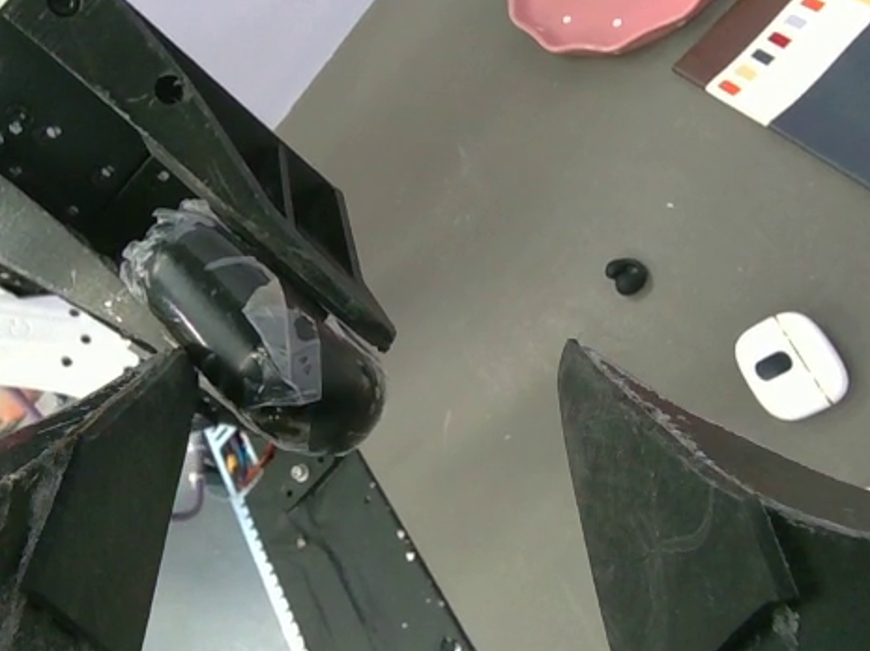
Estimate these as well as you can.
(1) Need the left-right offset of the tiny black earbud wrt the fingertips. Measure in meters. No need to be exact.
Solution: right 0.15
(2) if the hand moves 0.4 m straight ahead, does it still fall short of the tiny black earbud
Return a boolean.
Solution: False
